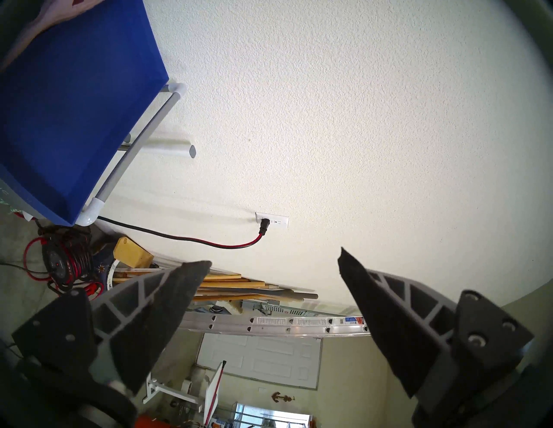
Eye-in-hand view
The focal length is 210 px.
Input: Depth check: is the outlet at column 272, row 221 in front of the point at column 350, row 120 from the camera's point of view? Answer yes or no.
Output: no
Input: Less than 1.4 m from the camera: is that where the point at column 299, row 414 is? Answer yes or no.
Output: no
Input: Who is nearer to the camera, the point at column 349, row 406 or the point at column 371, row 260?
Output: the point at column 371, row 260
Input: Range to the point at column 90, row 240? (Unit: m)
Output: 1.097 m
